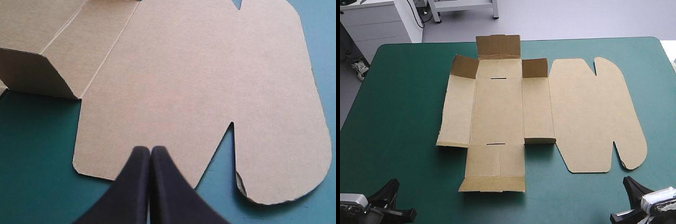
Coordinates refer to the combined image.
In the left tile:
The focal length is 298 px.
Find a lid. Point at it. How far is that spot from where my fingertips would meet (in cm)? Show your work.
Where the fingertips would meet: at (149, 167), depth ≈ 12.2 cm
Lid: at (195, 72), depth ≈ 40.8 cm
Forward = object depth - fingertip depth = 40.8 - 12.2 = 28.6 cm
Right of the fingertips ≈ 6.6 cm
Down from the fingertips ≈ -5.4 cm
Distance = sqrt(forward^2 + right^2 + down^2) = sqrt(28.6^2 + 6.6^2 + (-5.4)^2) = 29.8 cm
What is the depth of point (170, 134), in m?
0.322
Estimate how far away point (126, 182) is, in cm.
8.9
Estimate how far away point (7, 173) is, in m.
0.293
